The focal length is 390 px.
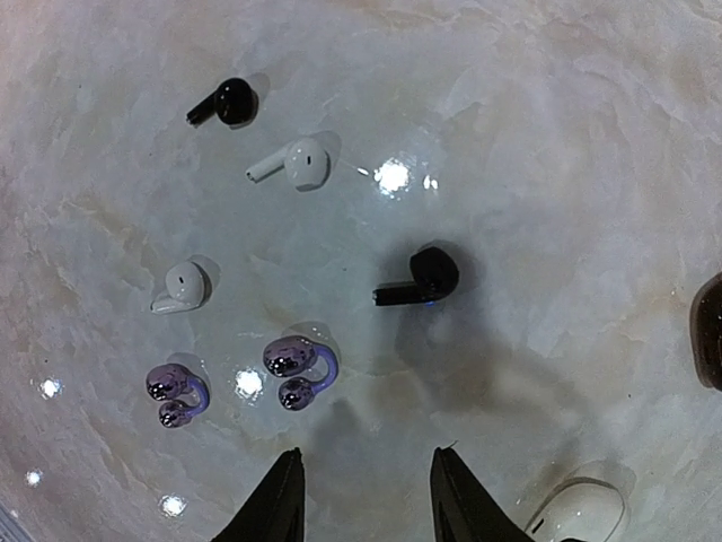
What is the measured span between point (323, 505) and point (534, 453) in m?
0.096

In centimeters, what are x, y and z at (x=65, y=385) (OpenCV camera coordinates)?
(-16.8, 6.6, 16.6)

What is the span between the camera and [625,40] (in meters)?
0.118

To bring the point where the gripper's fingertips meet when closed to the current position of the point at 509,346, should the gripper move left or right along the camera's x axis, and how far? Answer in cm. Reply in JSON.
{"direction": "right", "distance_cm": 5.4}

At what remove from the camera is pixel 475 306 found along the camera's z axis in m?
0.137

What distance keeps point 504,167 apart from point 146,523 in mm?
264

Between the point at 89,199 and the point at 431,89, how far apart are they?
0.538 feet

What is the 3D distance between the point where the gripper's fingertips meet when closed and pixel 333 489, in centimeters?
7.4

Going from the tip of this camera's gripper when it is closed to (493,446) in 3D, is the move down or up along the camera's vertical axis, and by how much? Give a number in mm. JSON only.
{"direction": "down", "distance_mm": 20}

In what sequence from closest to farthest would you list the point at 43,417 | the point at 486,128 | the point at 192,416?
the point at 486,128, the point at 192,416, the point at 43,417

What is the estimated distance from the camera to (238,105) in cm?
13.2

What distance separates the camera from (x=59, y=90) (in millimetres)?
152

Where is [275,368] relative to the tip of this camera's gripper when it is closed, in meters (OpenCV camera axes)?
(-0.032, -0.017, 0.039)

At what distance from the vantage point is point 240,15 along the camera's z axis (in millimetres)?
137

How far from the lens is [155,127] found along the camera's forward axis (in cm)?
14.6

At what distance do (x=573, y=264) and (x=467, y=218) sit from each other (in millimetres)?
45

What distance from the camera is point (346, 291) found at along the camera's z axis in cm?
14.2

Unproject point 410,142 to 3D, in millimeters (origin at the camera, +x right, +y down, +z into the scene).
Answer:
(17, -46, 134)

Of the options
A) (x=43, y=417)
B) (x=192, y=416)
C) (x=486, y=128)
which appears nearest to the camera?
(x=486, y=128)

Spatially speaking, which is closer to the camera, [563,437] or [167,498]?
[563,437]

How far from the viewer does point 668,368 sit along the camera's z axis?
128 mm

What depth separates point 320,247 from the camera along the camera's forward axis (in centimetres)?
14.2

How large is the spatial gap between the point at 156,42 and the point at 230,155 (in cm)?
7.7

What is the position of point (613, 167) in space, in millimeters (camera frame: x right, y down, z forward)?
(98, -40, 125)

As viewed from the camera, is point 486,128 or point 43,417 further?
point 43,417

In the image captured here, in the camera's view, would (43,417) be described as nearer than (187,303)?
No
